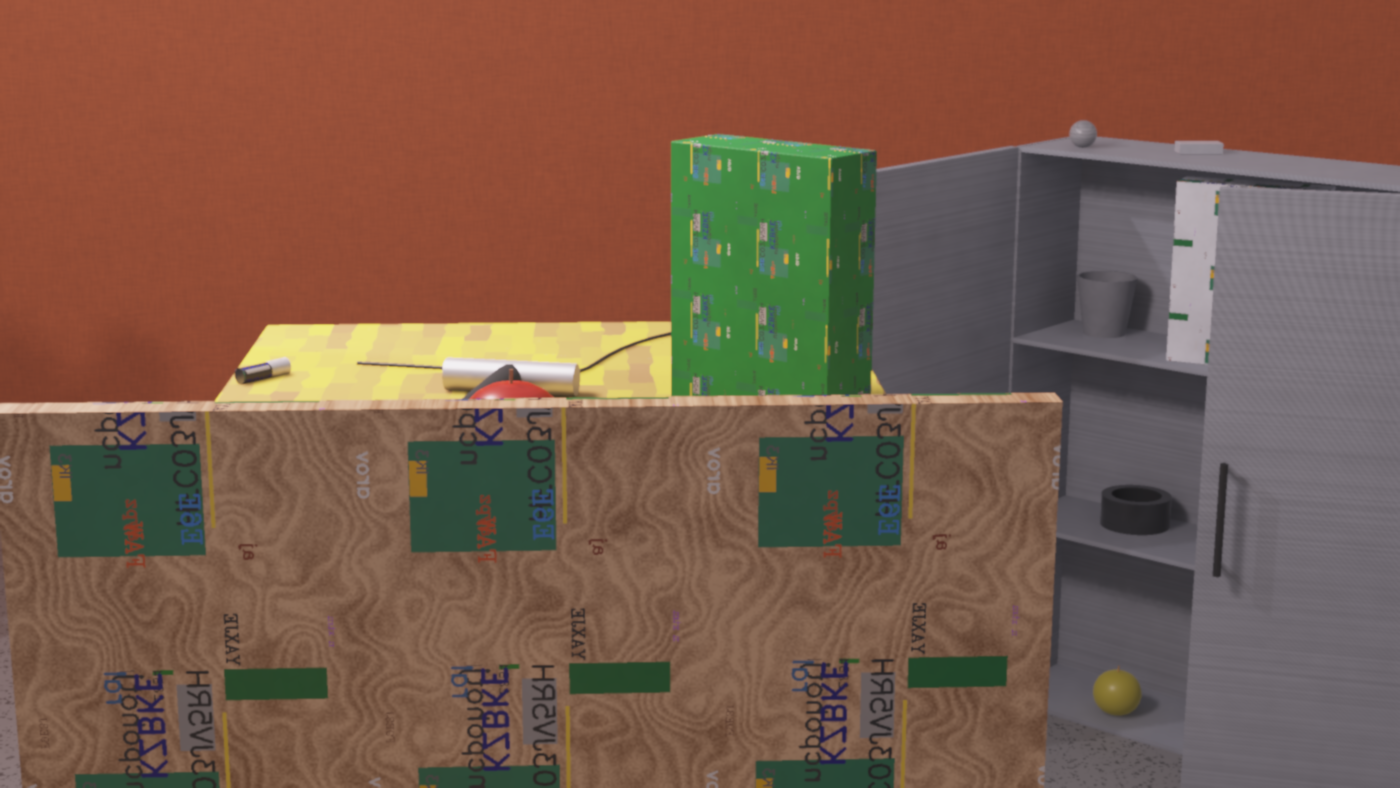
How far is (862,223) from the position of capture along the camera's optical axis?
62.14 inches

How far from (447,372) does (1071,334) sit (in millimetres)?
1633

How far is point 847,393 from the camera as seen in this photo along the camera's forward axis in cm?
159.9

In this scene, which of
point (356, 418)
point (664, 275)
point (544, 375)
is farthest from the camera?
point (664, 275)

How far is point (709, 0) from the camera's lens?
4.356m

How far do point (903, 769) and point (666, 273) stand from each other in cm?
337.3

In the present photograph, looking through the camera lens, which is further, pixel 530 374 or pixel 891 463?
pixel 530 374

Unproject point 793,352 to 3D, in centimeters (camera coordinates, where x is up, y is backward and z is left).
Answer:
(3.2, -159.0, -7.2)

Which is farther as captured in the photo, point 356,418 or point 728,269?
point 728,269

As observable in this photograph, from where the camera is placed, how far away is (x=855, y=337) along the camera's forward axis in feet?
5.235

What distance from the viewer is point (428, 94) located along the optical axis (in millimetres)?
4363

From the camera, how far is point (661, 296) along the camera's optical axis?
4.506m

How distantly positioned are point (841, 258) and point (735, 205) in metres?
0.097

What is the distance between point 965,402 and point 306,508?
0.358 meters

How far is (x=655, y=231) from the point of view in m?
4.470

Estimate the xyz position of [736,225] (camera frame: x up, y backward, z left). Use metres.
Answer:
(0.131, -1.602, -0.028)

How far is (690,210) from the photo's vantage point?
1.628 meters

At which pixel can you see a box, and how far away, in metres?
(771, 267), 1.588 metres
